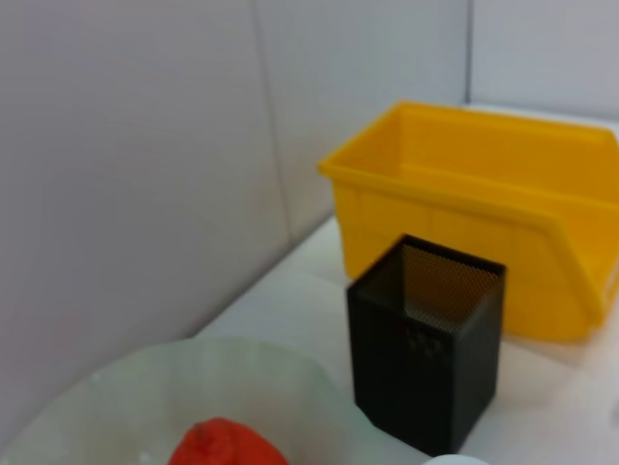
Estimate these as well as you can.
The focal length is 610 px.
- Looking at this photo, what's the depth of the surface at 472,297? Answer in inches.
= 15.7
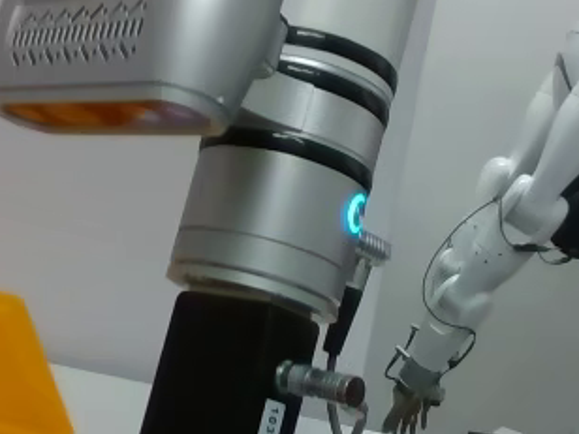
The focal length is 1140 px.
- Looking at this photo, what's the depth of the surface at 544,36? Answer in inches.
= 106.9
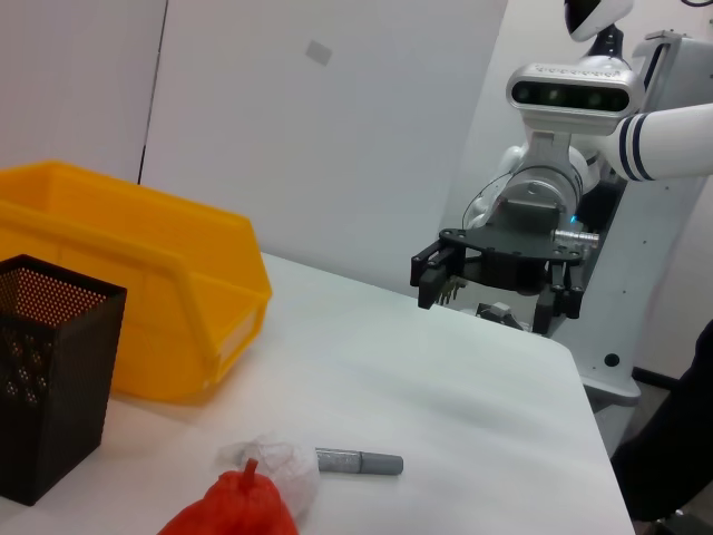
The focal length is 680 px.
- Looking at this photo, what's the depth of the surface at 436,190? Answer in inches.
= 33.9
